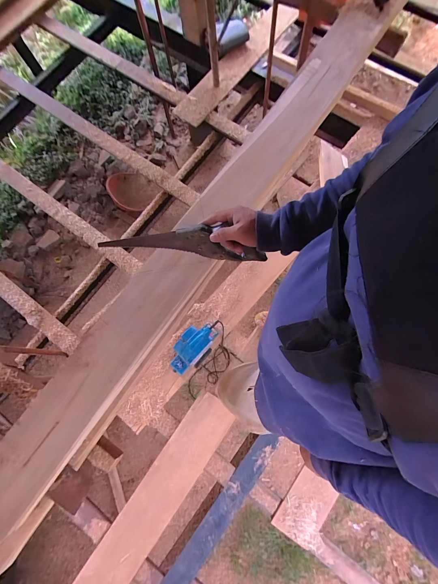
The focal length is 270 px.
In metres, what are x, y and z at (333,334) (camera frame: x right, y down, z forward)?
(0.101, 0.037, 0.235)

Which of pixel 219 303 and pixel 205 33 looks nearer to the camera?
pixel 219 303

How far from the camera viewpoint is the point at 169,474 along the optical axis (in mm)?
1129

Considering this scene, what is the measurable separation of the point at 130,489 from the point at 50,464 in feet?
5.595

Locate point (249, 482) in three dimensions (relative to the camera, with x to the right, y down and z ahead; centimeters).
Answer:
(13.3, 82.6, 116.0)

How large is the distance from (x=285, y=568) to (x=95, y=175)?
10.615 ft

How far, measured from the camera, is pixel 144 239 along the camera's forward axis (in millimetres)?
555

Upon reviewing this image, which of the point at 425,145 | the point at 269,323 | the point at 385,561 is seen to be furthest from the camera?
the point at 385,561

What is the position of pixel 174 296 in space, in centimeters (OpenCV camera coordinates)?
(-10.6, 1.0, 64.0)

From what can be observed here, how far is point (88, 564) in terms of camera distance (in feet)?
3.414

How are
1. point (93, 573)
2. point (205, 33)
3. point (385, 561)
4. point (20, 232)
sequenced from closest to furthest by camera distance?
point (93, 573) → point (205, 33) → point (385, 561) → point (20, 232)

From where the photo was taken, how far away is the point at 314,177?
142.1cm

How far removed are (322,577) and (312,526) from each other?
0.994 metres

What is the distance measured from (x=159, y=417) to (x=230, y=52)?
1.930 meters

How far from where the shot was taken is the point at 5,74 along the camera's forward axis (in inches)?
61.02

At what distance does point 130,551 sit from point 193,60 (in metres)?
2.873

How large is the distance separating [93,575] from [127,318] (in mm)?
1164

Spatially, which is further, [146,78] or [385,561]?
[385,561]

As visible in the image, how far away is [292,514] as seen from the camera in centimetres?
120.2

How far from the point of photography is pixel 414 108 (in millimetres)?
210

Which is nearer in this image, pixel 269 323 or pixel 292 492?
pixel 269 323

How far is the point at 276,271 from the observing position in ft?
4.333

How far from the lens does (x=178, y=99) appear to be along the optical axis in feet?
5.106
